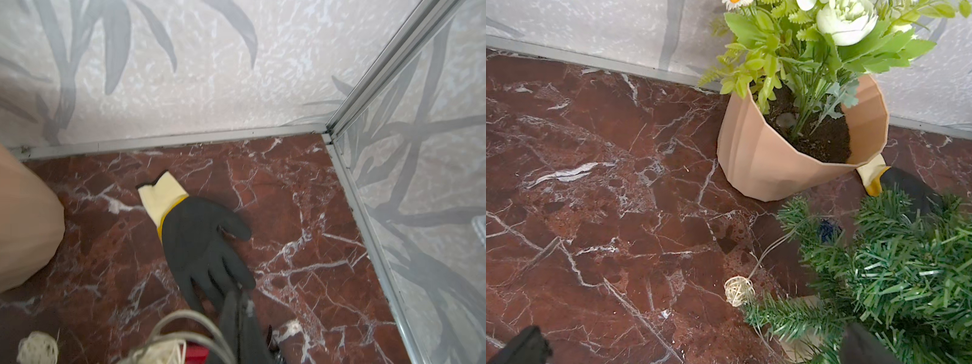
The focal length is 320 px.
Operator: Please report the left/right offset of the cream ball at pixel [739, 289] from the gripper.
Robot: Best guess: 5.2 cm right.
Operator: How far forward until the jaws are level with the cream ball at pixel [739, 289]?
Robot: Something like 18.7 cm.
